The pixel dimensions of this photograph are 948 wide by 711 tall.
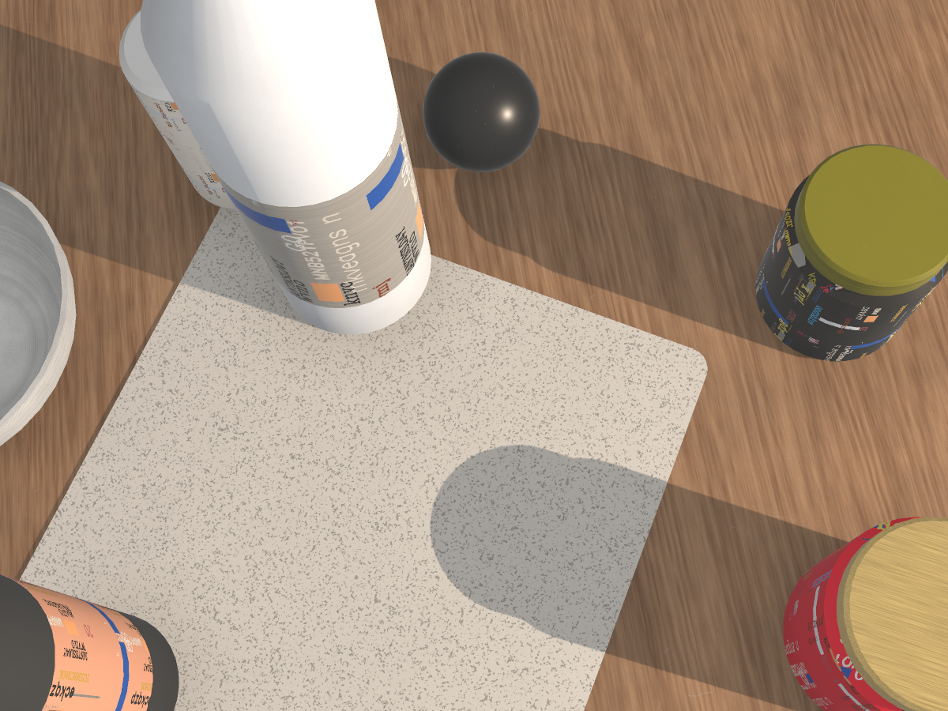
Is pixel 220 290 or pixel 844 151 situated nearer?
pixel 844 151

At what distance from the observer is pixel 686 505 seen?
22.45 inches

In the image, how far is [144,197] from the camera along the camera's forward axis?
651 mm

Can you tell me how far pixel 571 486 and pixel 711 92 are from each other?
0.842ft

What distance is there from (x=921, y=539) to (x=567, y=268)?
249 millimetres

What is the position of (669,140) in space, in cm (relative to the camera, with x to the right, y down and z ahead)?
(11.6, -12.8, 64.4)

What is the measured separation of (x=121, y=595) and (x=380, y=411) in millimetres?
166

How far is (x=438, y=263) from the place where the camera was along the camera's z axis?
0.623 m

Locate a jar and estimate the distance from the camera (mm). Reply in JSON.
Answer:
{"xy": [855, 252], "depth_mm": 503}

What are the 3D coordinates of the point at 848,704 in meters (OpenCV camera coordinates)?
(0.165, 0.154, 0.479)

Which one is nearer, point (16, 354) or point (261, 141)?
point (261, 141)

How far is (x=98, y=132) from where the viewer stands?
0.668 meters

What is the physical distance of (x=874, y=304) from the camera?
51.3cm

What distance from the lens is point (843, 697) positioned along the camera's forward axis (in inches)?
18.82

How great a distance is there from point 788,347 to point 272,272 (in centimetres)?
28.2

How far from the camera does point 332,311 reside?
58.0 centimetres

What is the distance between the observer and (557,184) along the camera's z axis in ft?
2.093

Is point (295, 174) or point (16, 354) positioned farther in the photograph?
point (16, 354)
